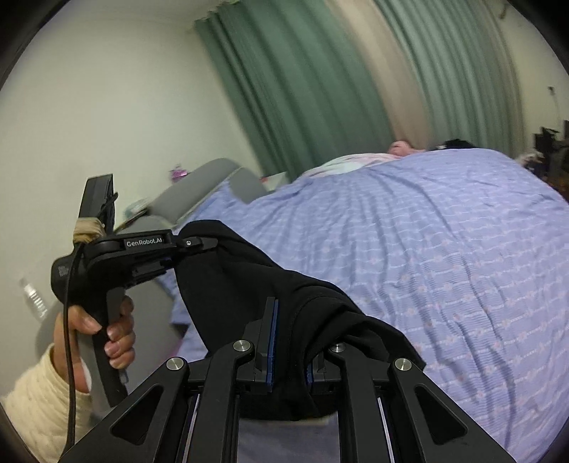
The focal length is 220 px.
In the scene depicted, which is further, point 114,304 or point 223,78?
point 223,78

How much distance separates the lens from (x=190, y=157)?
4.802 feet

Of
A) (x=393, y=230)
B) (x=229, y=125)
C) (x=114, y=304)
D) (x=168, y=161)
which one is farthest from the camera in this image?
(x=229, y=125)

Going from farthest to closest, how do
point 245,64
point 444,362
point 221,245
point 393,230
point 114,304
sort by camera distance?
point 245,64 > point 393,230 > point 444,362 > point 221,245 > point 114,304

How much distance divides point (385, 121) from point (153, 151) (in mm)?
1987

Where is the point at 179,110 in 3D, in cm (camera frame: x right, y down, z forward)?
(-86.4, -108.4, 136.2)

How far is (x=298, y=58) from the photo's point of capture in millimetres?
1489

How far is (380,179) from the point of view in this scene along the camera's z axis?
107.2 cm

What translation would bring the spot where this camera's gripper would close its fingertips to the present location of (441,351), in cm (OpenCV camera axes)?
(32.4, 18.7, 20.5)

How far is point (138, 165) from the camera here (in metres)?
1.048

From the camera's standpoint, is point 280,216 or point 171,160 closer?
point 280,216

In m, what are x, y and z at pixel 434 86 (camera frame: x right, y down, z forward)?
(1.411, -1.517, 1.317)

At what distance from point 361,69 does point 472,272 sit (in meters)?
1.962

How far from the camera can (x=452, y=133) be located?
1.544 m

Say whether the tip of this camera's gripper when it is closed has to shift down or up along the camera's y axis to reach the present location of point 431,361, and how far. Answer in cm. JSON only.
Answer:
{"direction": "down", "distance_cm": 20.3}

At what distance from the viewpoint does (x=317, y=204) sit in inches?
42.06

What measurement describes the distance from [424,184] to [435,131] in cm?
139.4

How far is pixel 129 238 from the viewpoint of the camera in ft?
0.437

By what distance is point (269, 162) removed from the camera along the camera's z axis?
7.229 feet

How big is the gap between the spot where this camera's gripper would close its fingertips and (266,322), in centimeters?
3.3

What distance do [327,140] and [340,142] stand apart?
13.3 cm

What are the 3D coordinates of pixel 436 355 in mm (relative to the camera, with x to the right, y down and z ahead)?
(313, 230, 334)

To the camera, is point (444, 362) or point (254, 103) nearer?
point (444, 362)

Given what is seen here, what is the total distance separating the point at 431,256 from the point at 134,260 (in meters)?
0.667

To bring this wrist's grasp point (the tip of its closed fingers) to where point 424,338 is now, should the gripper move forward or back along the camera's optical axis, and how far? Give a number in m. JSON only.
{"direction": "forward", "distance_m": 0.248}

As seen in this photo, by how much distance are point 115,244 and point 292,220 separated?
0.819 metres

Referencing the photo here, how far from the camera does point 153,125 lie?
113.7cm
